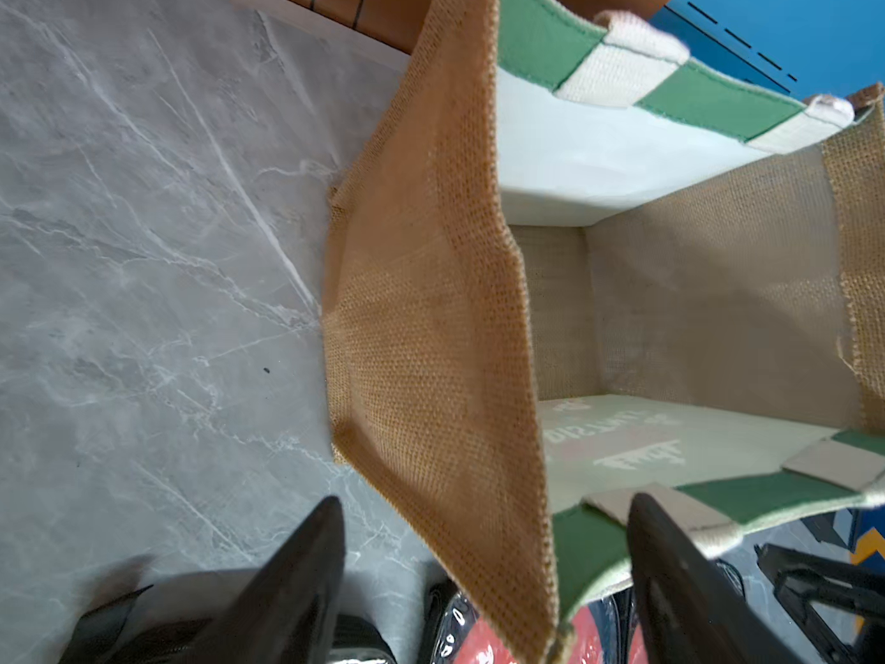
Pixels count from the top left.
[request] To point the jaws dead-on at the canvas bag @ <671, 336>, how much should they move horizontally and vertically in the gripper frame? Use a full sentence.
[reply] The alignment correction needed for the canvas bag @ <671, 336> in the tool frame is 14.0 cm to the right and 10.3 cm down.
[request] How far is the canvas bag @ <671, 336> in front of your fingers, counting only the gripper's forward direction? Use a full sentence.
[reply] The canvas bag @ <671, 336> lies ahead of the gripper tips, along the gripper axis, by 21.7 cm.
